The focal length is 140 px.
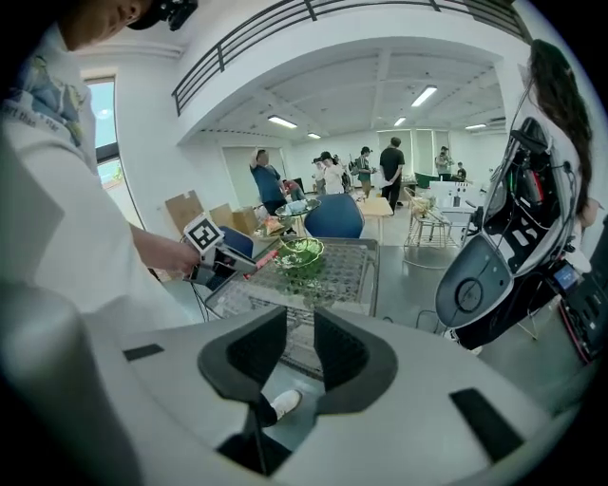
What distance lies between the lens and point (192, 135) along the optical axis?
2185mm

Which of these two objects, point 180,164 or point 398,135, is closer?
point 180,164

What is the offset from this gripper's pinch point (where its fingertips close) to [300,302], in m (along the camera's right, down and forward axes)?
(-0.001, 0.161, 0.359)

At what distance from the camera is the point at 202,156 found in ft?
9.396

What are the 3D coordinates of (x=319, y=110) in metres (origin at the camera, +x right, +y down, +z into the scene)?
(0.454, -3.501, 3.113)

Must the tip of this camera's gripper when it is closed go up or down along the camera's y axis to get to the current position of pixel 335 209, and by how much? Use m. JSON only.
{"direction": "up", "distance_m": 0.274}

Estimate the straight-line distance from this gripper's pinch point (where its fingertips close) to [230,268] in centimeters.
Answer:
27.6

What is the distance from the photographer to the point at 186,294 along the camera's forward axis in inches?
66.00

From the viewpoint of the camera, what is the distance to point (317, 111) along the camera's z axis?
315.9cm

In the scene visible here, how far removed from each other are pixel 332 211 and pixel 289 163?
20.563 feet

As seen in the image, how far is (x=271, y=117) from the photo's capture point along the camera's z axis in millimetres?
2443

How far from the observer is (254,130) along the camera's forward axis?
3812 millimetres

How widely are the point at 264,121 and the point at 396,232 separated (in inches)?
169.00

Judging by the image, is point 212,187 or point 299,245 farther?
point 212,187

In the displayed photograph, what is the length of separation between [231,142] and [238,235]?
13.631 feet

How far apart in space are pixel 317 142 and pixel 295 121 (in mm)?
2183

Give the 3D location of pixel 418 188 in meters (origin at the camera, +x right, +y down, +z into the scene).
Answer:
(4.274, -1.893, 4.317)

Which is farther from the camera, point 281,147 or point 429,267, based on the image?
point 281,147

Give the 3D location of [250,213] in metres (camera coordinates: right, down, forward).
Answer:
(-1.472, -0.740, 3.859)

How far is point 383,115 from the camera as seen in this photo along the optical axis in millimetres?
3490

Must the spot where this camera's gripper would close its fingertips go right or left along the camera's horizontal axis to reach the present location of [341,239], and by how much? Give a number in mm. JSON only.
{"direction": "right", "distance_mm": 218}

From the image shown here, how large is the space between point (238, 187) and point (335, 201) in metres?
4.000

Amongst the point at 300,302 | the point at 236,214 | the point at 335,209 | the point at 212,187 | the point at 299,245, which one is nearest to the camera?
the point at 300,302

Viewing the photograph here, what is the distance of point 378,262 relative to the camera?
55.7 centimetres

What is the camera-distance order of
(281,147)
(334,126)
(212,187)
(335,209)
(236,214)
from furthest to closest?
(281,147)
(334,126)
(236,214)
(212,187)
(335,209)

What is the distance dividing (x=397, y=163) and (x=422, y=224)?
1.885 meters

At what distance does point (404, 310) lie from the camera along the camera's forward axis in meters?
0.930
